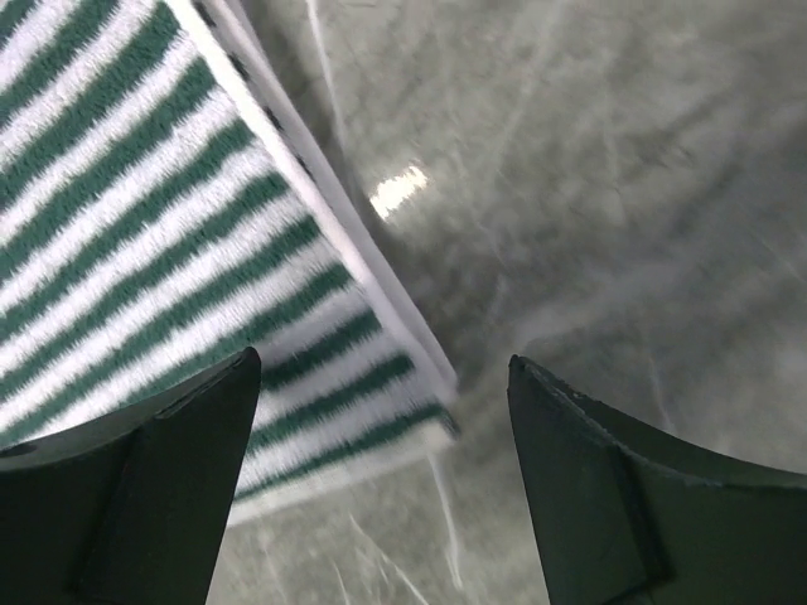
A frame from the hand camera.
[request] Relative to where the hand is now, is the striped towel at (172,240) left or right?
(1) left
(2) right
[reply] 1
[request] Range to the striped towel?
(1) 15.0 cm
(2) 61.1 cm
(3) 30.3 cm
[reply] 1
